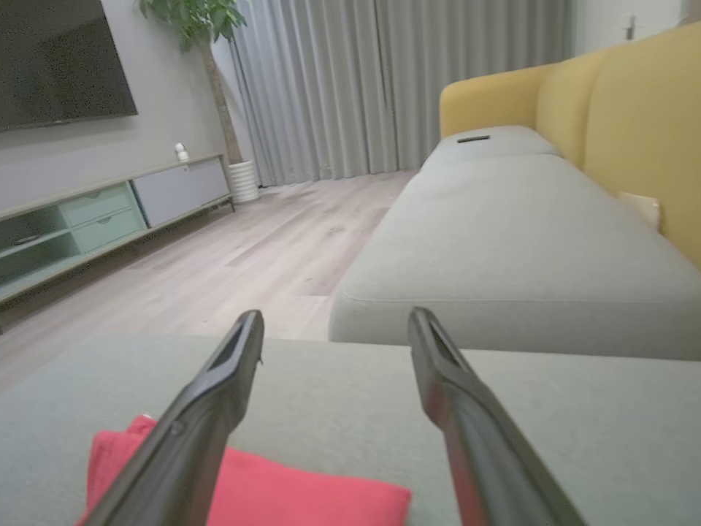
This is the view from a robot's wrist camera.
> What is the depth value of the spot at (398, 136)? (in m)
approx. 3.660 m
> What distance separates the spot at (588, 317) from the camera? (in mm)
approx. 490 mm
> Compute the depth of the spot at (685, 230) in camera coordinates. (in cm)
approx. 63.2 cm
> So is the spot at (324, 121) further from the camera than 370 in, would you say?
no
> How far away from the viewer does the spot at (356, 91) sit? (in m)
approx. 3.603 m
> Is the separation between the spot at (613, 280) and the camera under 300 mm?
no
